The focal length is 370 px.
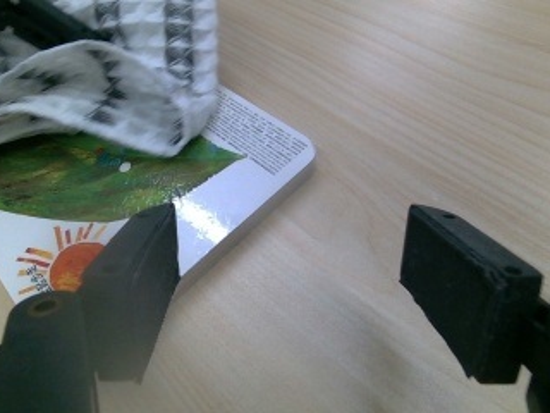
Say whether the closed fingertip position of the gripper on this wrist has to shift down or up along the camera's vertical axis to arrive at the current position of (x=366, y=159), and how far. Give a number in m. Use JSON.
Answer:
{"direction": "up", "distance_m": 0.028}

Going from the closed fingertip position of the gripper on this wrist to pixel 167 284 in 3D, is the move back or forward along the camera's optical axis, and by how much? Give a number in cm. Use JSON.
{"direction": "back", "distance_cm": 2.5}

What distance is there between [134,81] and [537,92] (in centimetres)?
19.4

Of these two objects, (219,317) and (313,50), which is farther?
(313,50)

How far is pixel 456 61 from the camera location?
0.683 feet

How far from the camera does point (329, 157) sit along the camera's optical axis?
17.4cm

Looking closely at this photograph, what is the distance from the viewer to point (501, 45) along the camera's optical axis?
21.4 centimetres

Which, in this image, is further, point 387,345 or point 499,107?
point 499,107

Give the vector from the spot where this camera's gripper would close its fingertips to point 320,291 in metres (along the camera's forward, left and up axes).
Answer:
(0.025, -0.013, -0.025)

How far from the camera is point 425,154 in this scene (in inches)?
6.77

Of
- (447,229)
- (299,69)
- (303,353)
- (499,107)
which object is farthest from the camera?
(299,69)

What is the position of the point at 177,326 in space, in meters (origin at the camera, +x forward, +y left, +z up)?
(0.133, 0.035, -0.043)

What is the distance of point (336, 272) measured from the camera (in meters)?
0.141

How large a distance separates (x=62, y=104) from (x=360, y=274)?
0.480ft

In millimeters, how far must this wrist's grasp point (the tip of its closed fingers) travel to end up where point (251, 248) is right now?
40

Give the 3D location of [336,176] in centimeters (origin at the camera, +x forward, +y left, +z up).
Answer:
(16.8, -2.7, 1.3)

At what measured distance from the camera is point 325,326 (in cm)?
13.1

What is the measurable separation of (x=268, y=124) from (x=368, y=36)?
103mm

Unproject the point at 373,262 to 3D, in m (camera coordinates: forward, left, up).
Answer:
(0.143, -0.037, -0.021)

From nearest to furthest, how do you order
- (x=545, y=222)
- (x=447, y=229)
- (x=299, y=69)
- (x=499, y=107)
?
(x=447, y=229), (x=545, y=222), (x=499, y=107), (x=299, y=69)

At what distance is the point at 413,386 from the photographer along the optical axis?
11.9 centimetres

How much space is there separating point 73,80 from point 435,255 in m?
0.162

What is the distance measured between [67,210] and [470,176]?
17.0 cm

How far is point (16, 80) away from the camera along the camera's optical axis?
15.9cm

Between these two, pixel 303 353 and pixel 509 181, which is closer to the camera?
pixel 303 353

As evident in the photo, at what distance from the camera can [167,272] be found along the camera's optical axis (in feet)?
0.287

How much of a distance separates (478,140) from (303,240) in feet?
0.315
